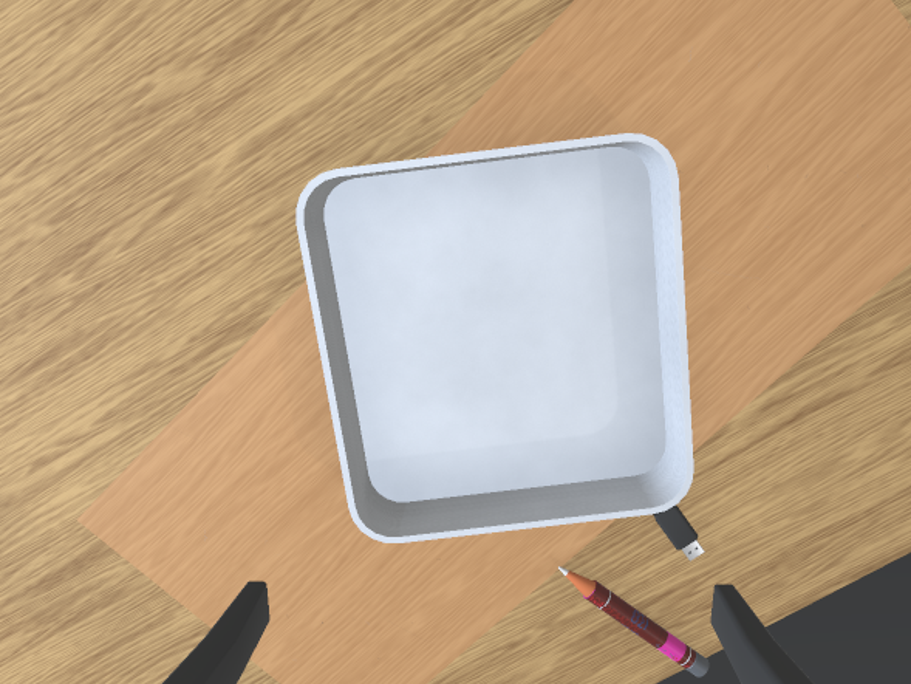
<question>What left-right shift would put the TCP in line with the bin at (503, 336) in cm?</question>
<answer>0.7 cm to the right</answer>
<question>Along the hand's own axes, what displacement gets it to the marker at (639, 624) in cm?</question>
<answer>10.1 cm to the right; 21.2 cm down; 28.8 cm forward</answer>
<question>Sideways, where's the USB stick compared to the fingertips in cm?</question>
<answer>12.7 cm to the right</answer>
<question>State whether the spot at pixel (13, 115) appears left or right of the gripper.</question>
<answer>Left</answer>
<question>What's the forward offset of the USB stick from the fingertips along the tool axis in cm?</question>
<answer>~29.8 cm</answer>
